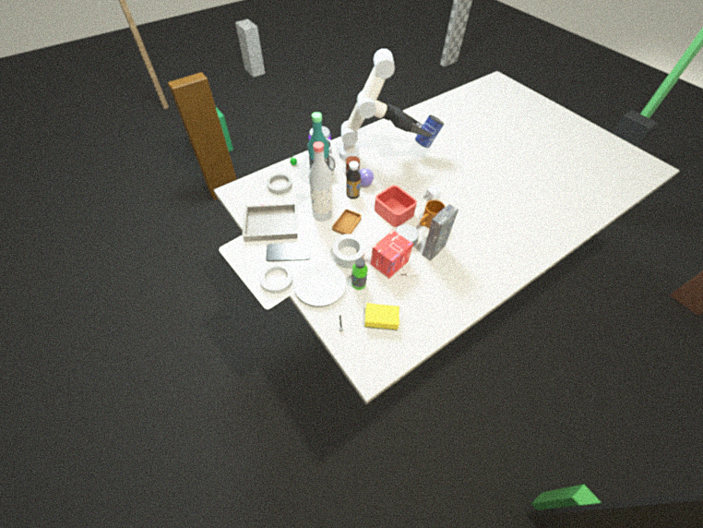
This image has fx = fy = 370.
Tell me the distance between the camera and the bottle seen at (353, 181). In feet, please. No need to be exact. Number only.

4

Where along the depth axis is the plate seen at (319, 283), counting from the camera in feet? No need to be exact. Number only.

4

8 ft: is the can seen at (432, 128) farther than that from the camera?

No

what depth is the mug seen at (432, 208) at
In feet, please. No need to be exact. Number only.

4

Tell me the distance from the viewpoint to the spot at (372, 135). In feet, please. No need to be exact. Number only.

5

